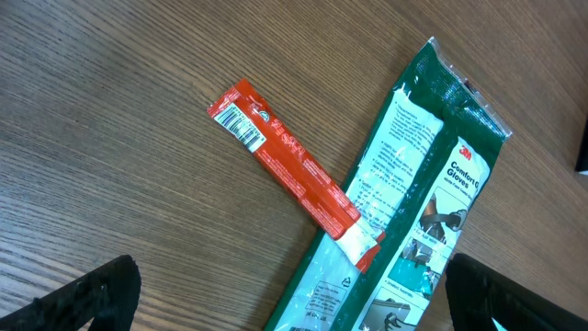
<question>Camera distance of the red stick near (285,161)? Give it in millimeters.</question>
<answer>That's 199 millimeters.</answer>
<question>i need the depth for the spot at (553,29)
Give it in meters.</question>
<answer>About 0.302 meters from the camera.</answer>
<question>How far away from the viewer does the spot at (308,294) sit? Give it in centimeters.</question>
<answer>I'd say 21.6 centimeters.</answer>
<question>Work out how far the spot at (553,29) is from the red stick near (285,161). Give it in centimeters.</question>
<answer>About 32.1 centimeters, straight-line.</answer>
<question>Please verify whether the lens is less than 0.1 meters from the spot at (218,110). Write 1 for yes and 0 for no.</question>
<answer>0</answer>
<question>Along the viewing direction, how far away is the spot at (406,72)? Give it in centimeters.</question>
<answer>Roughly 23.1 centimeters.</answer>
